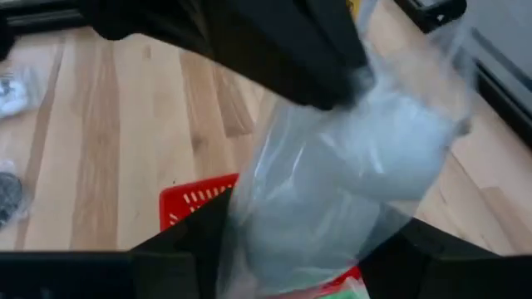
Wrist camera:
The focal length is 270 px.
Measured from the camera, the bag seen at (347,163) is fifty-six millimetres away.
To aim directly at the bag, the end effector must shift, in its own camera frame, up.
To line the gripper up with the bag, it needs to move six millimetres right.
